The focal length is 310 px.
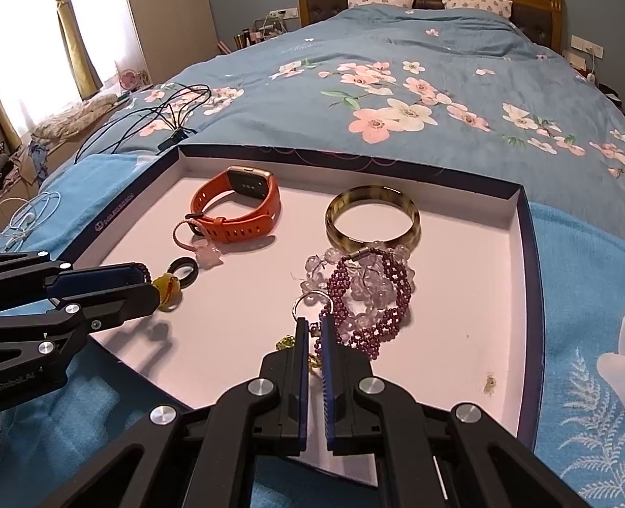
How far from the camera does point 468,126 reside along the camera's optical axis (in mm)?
437

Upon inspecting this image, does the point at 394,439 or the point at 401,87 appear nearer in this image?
the point at 394,439

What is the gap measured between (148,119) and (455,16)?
1.587 m

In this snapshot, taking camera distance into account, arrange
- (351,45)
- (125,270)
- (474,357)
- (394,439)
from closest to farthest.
(394,439)
(474,357)
(125,270)
(351,45)

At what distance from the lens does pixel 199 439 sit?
0.064 m

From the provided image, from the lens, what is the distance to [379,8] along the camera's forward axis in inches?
53.64

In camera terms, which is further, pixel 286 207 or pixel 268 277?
pixel 286 207

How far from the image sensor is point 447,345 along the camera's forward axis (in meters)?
0.140

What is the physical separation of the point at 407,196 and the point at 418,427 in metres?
0.173

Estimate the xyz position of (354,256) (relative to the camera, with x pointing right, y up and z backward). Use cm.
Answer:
(2.2, -0.1, -16.2)

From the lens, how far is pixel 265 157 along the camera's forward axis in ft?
0.796

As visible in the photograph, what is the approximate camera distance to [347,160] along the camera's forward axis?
0.217m

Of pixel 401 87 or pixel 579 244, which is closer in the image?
pixel 579 244

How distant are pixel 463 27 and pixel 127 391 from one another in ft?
5.936

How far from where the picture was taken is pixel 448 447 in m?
0.062

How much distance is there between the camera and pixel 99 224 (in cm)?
21.0

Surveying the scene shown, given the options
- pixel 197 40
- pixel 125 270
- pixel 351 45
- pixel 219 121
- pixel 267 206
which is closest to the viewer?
pixel 125 270

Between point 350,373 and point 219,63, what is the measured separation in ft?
4.226

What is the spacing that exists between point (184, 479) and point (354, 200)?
0.196 metres

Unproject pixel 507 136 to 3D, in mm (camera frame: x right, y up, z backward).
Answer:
(334, 200, -430)

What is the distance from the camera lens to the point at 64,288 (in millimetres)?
129

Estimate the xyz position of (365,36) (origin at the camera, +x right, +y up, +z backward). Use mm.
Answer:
(195, 801, -940)

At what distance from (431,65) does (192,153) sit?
0.737m
